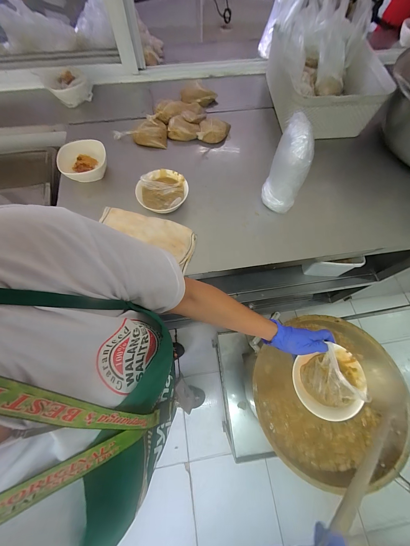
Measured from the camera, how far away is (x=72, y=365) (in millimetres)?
180

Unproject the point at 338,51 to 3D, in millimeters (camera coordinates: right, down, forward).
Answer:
(456, -760, 738)

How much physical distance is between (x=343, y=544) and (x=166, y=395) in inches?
9.91

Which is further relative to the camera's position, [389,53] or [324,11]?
[389,53]

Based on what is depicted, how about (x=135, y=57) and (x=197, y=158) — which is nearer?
(x=197, y=158)

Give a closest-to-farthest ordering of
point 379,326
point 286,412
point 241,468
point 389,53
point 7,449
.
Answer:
1. point 7,449
2. point 286,412
3. point 389,53
4. point 241,468
5. point 379,326

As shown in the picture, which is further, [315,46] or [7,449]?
[315,46]

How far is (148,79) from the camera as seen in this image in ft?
2.741

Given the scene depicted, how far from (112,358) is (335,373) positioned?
1.399 ft

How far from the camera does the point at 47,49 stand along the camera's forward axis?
77.4 cm

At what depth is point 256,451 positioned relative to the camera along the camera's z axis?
0.782 metres

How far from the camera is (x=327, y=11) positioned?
66.9 cm

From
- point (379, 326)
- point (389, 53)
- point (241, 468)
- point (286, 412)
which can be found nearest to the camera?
point (286, 412)

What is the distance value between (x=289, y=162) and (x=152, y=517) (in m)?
1.640

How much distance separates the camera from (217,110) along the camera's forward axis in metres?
0.791

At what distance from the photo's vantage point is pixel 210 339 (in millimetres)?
1314

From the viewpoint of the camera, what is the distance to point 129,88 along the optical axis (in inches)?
33.72

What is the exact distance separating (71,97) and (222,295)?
2.859ft

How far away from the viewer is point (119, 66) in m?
0.789

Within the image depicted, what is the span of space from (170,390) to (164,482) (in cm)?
117.6

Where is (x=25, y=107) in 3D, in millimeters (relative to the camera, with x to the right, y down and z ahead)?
(-657, -609, 790)

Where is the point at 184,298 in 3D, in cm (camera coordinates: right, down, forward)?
(-3.6, 4.7, 38.9)

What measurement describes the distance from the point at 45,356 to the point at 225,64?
3.747ft
